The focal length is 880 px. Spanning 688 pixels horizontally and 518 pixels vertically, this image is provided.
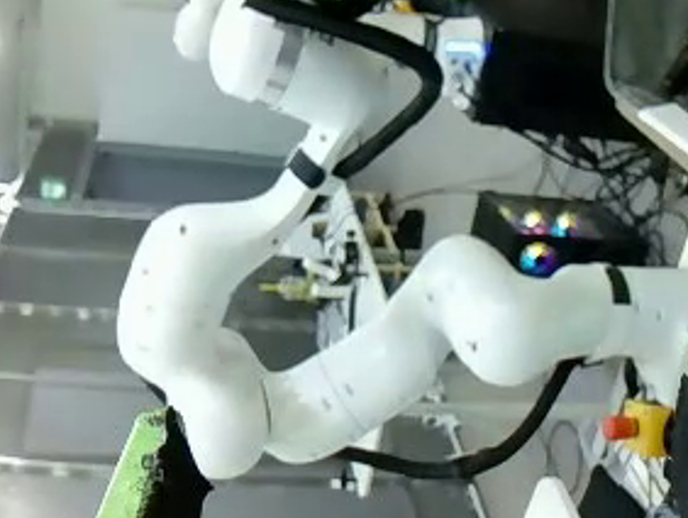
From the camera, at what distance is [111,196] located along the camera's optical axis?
5687mm

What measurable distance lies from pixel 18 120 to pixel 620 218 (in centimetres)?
432.4

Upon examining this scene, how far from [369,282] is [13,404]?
2.16 meters

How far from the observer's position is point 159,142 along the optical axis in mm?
6287

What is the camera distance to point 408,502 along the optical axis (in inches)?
157.50

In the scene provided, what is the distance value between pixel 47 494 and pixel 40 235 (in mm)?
1975

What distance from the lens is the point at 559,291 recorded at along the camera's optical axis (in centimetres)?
98.9

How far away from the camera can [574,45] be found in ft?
6.42

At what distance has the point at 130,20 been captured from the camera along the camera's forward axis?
5.88m

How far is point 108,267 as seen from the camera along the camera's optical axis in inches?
196.62

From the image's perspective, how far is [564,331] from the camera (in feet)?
3.19

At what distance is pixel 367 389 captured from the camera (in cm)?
95.3

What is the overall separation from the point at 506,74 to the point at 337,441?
1.23 m

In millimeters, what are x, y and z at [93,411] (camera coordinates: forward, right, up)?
(4036, -1175, -720)

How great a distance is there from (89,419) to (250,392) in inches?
130.23

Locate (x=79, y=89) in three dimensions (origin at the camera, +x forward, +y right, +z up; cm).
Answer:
(604.3, -188.5, 117.7)

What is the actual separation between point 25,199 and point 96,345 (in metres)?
1.45

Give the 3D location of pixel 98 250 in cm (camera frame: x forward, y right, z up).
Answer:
(511.4, -144.4, 4.0)
